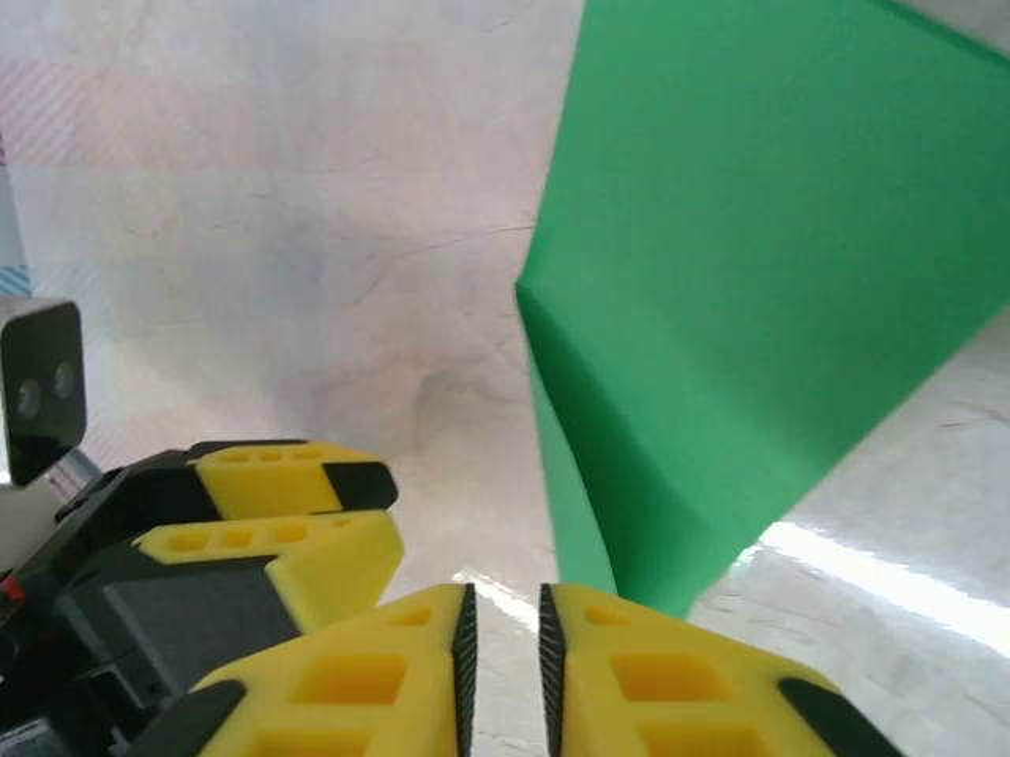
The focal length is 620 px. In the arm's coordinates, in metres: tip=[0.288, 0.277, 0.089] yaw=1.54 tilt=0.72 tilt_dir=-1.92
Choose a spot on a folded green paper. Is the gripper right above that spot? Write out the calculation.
Folded green paper: at (758, 284)
Going straight down, the gripper lands at: (714, 460)
Offset right in the picture ~ 0.008 m
Offset up in the picture ~ 0.042 m
Picture right, in the arm's axes = (cos(yaw), sin(yaw)) = (cos(1.54), sin(1.54)) = (0.031, 1.000)
Picture up, in the arm's axes = (-sin(yaw), cos(yaw)) = (-1.000, 0.031)
Move = offset right * picture right + offset up * picture up = 0.008 * (0.031, 1.000) + 0.042 * (-1.000, 0.031) = (-0.042, 0.009) m
Target = tip + move = (0.288, 0.277) + (-0.042, 0.009) = (0.246, 0.286) m
Length of the move = sqrt((-0.042)**2 + 0.009**2) = 0.043 m
Lined up (within 0.02 m)? 0.043 >= 0.02, so no
